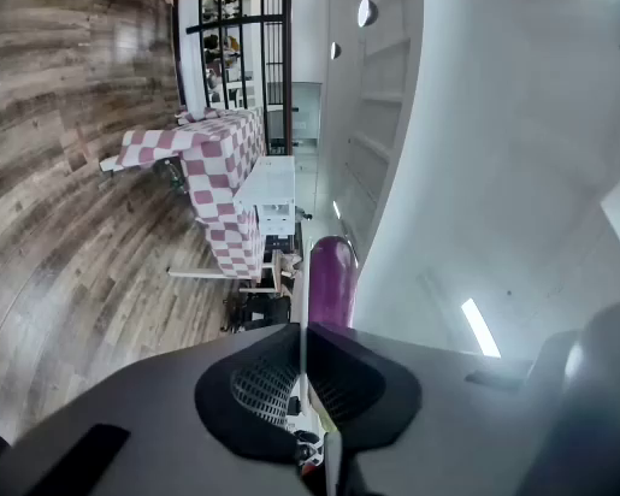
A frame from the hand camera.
Query: Looking at this photo, what's the depth of the point at (377, 255)?
Result: 9.1 feet
Query: Looking at this photo, what's the depth of the point at (391, 235)?
Result: 8.1 feet
Query: Looking at this photo, what's the depth of the point at (432, 204)?
Result: 7.0 feet
Query: Looking at this photo, what's the depth of the point at (413, 289)?
Result: 11.3 feet
Query: Looking at this photo, what's the depth of the point at (176, 92)?
Result: 3.1 feet
Query: Looking at this photo, what's the depth of the point at (218, 193)?
Result: 2.3 feet
